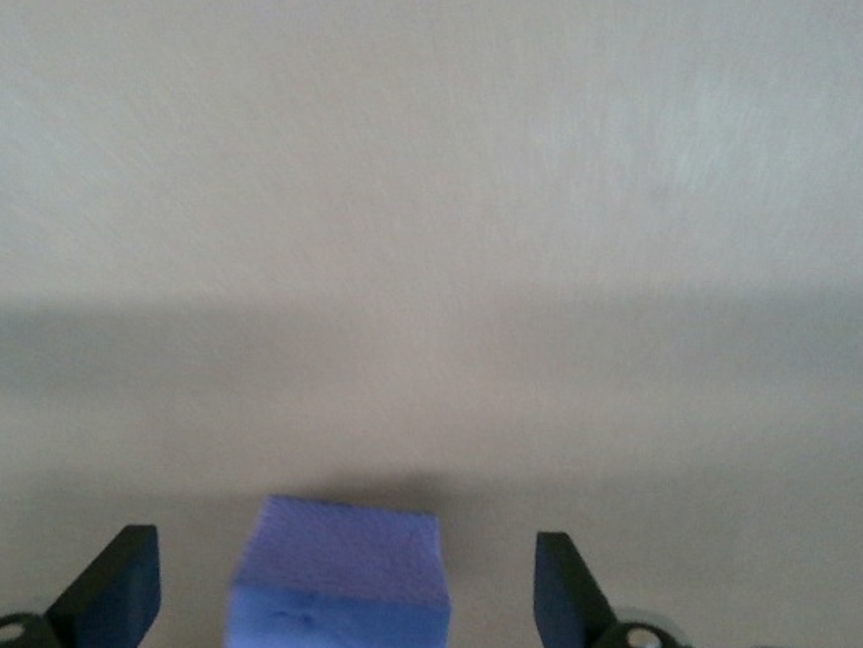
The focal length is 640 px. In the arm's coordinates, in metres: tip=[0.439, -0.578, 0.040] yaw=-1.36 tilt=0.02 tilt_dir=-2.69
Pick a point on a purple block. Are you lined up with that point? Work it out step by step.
Purple block: pixel (334, 630)
Where the gripper would land: (350, 546)
Gap right in the picture ≈ -0.004 m
Gap up in the picture ≈ -0.014 m
Picture right, in the arm's axes = (cos(yaw), sin(yaw)) = (cos(-1.36), sin(-1.36)) = (0.209, -0.978)
Picture up, in the arm's axes = (-sin(yaw), cos(yaw)) = (0.978, 0.209)
Move = gap right × picture right + gap up × picture up = -0.004 × (0.209, -0.978) + (-0.014) × (0.978, 0.209) = (-0.015, 0.001) m
Target = tip + move = (0.439, -0.578) + (-0.015, 0.001) = (0.424, -0.577) m
Distance to move = √((-0.015)² + 0.001²) = 0.015 m
Lined up (within 0.02 m)? 0.015 < 0.02, so yes
